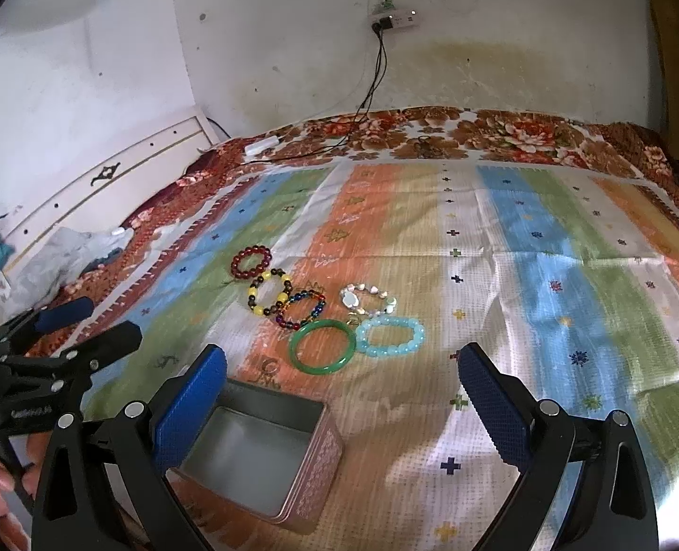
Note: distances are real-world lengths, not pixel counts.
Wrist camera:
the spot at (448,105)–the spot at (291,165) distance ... 0.62 metres.
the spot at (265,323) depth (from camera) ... 0.35 metres.
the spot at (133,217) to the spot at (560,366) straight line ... 1.09 metres.
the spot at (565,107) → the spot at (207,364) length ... 1.26 metres.
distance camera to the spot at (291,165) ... 0.85 metres.
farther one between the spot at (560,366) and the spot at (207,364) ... The spot at (560,366).
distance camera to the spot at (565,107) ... 0.70 metres.
